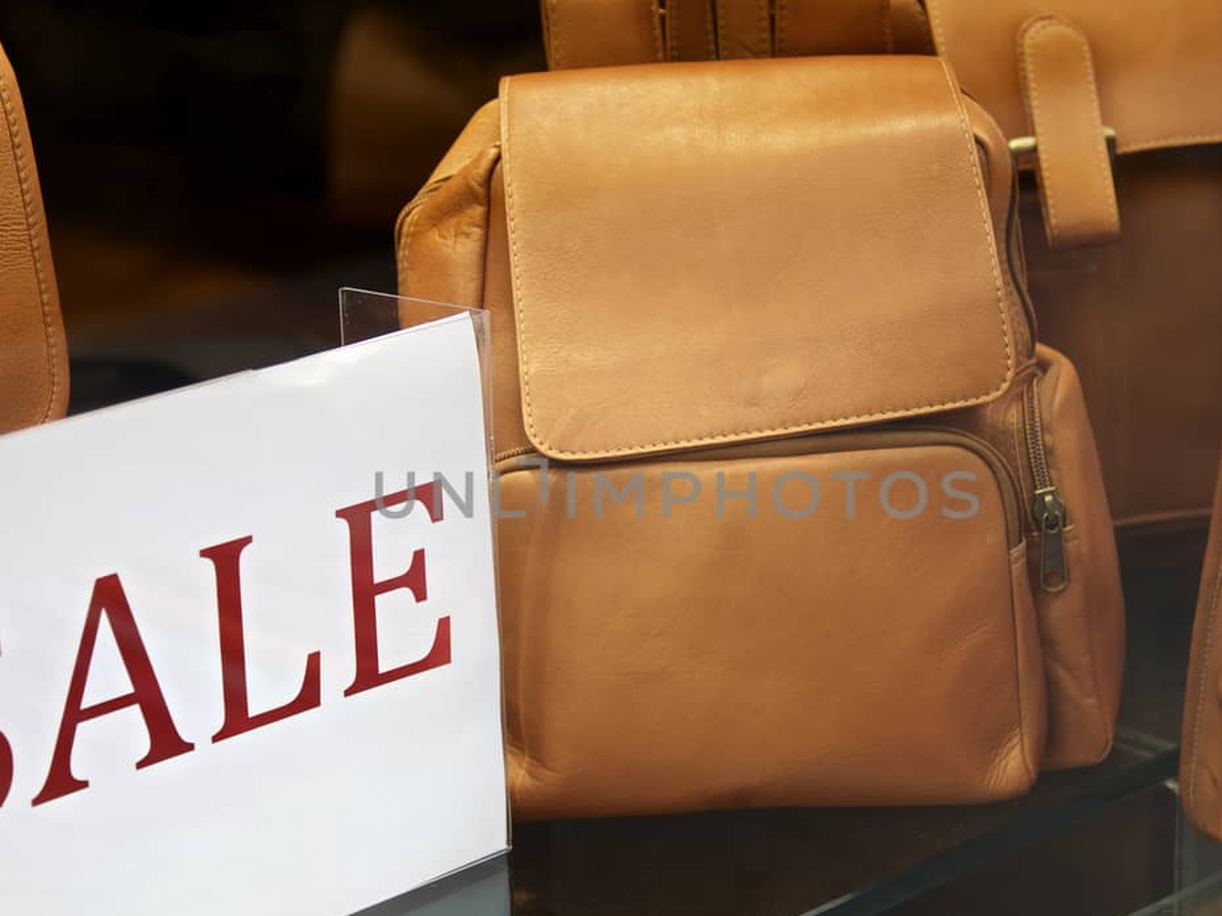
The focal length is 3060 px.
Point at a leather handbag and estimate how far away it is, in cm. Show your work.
Pixel: (769, 440)
Opposite edges: (630, 68), (908, 799)
Size in pixels = sqrt((908 - 630)^2 + (799 - 68)^2) = 782 px
Actual size ≈ 31.6 cm
Distance from the camera = focal length * actual size / size in pixels = 3060 * 31.6 / 782 = 123.7 cm
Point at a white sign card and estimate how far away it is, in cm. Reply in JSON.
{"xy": [160, 688], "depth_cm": 108.8}
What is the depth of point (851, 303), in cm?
122.8
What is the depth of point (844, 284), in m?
1.23
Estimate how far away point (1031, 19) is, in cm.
138.8
